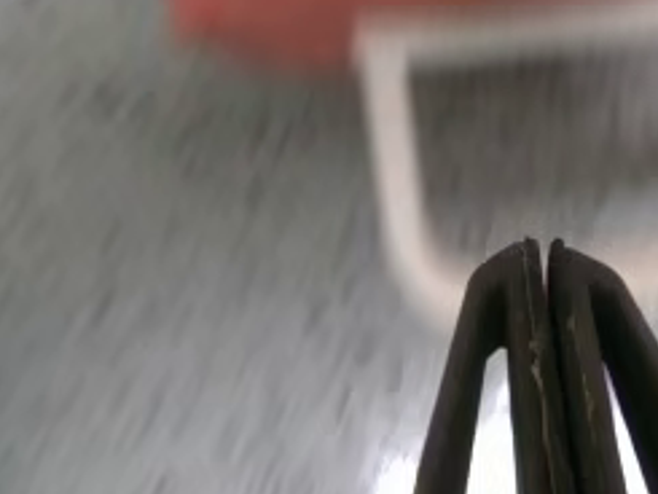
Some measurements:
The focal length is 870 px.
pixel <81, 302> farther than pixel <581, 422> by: 12.6 centimetres.
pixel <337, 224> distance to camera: 20.4 centimetres.
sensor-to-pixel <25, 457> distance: 22.0 centimetres.
